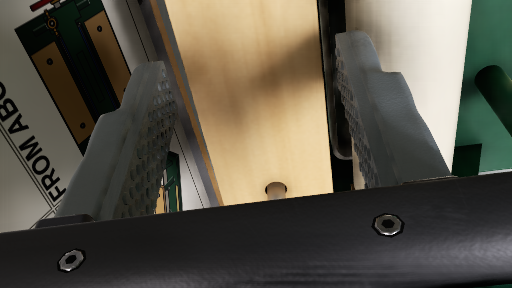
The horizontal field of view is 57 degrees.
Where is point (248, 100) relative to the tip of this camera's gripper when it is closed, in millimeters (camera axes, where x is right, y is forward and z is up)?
(-2, 19, -8)

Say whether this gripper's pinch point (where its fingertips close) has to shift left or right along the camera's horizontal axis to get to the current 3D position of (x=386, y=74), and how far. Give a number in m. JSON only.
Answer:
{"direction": "right", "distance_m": 0.036}

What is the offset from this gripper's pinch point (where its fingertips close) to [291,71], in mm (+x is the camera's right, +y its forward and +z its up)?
(14, 12, 2)

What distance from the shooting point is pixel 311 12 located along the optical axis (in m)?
0.161

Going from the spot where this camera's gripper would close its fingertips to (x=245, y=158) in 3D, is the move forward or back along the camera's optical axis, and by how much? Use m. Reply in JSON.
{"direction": "forward", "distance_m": 0.037}

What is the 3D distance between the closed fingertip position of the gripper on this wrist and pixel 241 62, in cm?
1.1

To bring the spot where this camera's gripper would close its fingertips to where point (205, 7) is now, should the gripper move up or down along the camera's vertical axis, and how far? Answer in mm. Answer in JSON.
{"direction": "up", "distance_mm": 21}

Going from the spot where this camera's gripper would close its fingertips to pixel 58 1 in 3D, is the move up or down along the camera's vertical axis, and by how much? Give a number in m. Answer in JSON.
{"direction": "up", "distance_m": 0.038}

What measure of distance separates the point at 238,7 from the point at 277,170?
0.243ft

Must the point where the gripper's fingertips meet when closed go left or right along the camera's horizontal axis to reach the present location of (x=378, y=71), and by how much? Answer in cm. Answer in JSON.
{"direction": "right", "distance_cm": 3.5}

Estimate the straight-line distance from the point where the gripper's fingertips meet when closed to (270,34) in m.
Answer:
0.015

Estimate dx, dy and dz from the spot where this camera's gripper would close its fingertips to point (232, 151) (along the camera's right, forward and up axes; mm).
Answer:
(-9, 35, -28)

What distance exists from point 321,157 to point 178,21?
0.081 metres

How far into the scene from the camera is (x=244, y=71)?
6.87 inches

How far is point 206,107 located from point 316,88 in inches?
1.68

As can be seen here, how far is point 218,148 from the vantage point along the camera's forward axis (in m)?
0.197

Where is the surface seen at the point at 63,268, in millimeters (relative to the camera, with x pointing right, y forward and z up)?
(-31, 76, -20)

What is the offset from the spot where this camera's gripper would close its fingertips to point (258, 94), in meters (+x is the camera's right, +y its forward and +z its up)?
(0.002, 0.018, -0.006)

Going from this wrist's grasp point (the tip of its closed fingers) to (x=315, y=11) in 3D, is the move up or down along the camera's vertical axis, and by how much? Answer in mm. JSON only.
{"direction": "up", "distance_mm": 20}

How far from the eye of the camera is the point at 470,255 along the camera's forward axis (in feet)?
0.214
